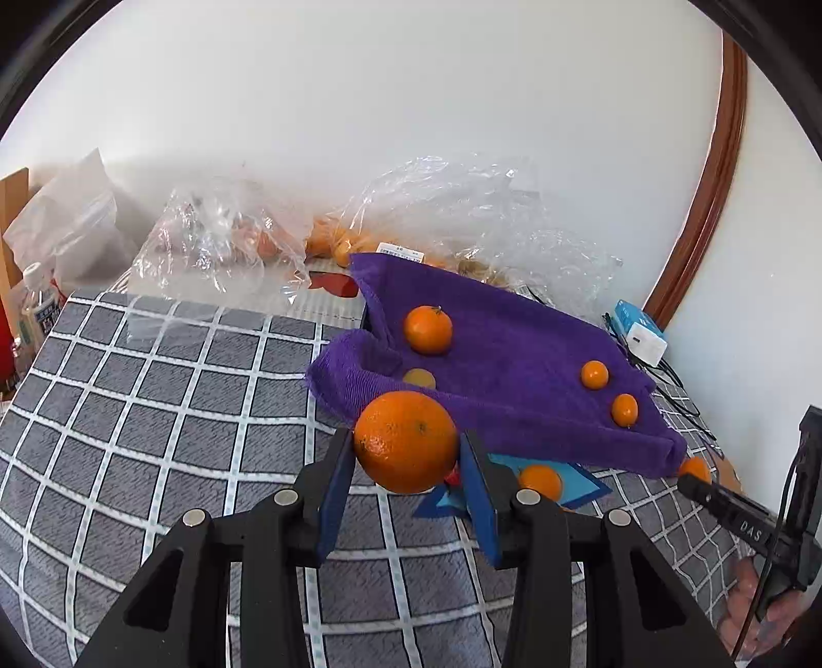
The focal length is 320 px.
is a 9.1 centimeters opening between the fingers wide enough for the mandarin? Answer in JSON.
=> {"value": true}
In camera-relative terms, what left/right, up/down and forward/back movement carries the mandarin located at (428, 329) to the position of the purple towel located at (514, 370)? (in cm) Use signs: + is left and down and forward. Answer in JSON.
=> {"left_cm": -8.5, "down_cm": 3.5, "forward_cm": 3.6}
